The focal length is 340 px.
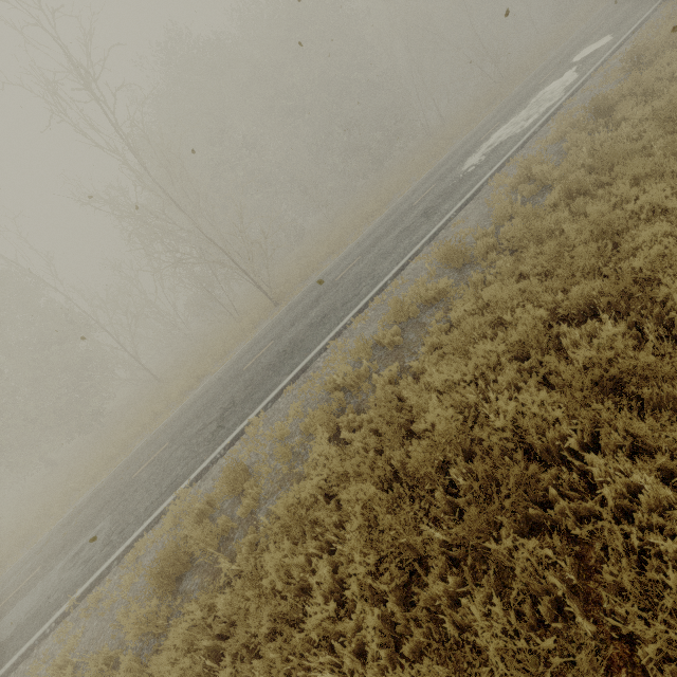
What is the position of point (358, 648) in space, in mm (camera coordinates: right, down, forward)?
(196, 3112, 3393)

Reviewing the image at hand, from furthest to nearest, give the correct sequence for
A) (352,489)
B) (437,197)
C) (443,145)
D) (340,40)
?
(340,40) > (443,145) > (437,197) > (352,489)

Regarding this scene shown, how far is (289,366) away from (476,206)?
7.54m

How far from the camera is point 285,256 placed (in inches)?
1236

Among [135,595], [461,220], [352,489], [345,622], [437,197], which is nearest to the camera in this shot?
[345,622]

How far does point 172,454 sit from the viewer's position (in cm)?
1048

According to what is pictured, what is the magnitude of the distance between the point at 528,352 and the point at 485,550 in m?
2.81

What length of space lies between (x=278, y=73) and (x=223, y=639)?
34.4 metres

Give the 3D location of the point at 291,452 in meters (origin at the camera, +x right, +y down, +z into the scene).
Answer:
(-0.91, 2.20, 6.54)

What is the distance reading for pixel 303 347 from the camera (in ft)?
34.0

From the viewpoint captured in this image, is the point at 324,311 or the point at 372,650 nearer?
the point at 372,650

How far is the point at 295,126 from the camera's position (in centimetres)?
2789

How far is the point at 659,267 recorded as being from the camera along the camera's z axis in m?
4.28

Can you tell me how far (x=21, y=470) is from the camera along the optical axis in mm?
22047

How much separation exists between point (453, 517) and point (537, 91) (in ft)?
65.2

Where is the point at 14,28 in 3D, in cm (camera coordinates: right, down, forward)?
(-1241, -1188, 1295)

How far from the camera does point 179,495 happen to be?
8289mm

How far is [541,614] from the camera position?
2.77 metres

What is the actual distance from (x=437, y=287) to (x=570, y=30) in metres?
33.1

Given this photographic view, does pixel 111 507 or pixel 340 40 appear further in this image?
pixel 340 40

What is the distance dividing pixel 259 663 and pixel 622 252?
6.91 metres

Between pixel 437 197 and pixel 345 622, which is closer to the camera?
pixel 345 622

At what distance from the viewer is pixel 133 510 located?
9.22 m
